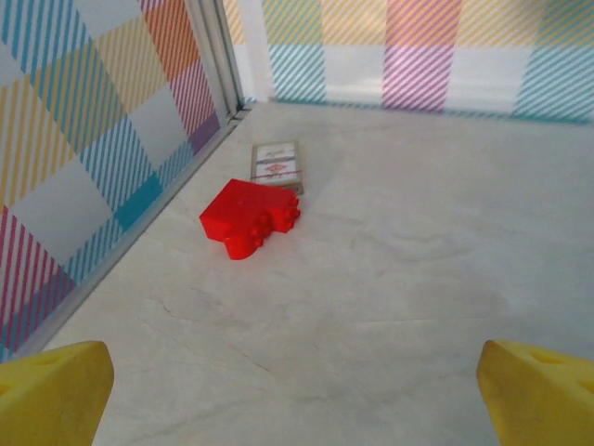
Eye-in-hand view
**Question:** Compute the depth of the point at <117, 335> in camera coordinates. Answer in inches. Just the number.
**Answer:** 12

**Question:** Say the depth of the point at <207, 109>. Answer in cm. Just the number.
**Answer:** 59

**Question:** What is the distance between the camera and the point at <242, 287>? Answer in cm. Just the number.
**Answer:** 33

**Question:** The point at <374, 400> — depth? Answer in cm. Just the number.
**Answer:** 25

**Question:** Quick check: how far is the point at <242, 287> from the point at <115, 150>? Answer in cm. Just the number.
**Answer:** 25

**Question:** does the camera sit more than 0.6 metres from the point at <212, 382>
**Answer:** Nope.

